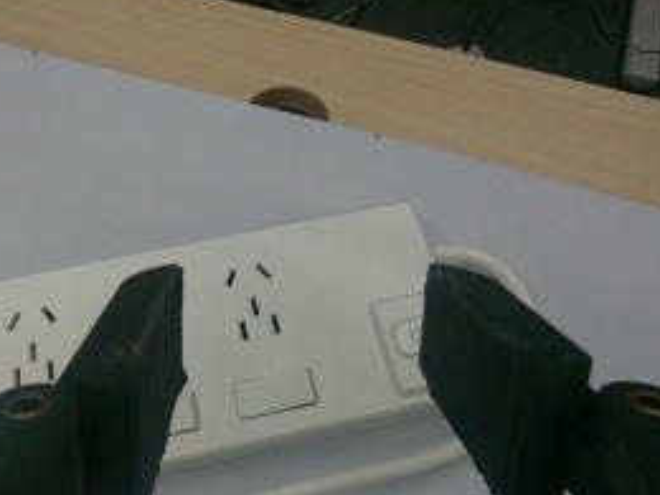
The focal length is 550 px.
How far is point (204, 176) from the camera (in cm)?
27.6
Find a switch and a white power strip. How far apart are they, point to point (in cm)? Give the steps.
Switch: at (277, 394), depth ≈ 20.3 cm
White power strip: at (300, 293), depth ≈ 22.1 cm
Gap across the image ≈ 3.8 cm
Depth gap = 22.1 - 20.3 = 1.8 cm
Total distance = sqrt(gap across the image^2 + depth gap^2) = sqrt(3.8^2 + 1.8^2) = 4.2 cm
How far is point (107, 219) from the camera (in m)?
0.267
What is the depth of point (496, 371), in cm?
7.8
